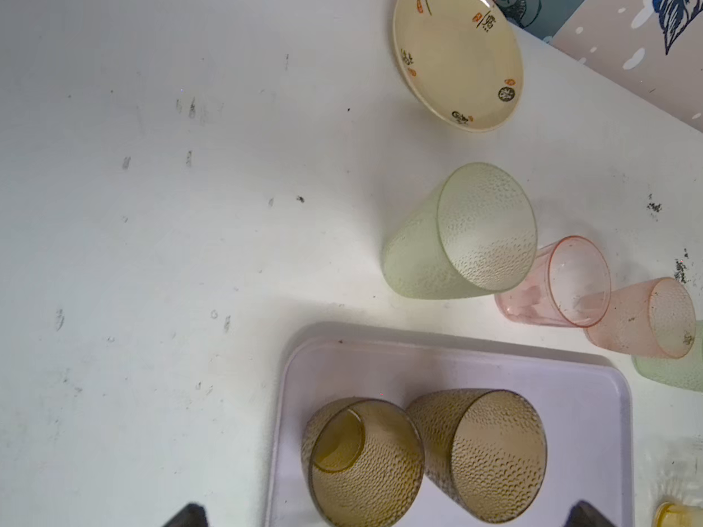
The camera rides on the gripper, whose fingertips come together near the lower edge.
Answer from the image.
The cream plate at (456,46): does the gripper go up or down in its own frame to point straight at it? up
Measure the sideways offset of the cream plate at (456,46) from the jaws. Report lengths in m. 0.074 meters right
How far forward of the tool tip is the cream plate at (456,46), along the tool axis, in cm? 39.7 centimeters
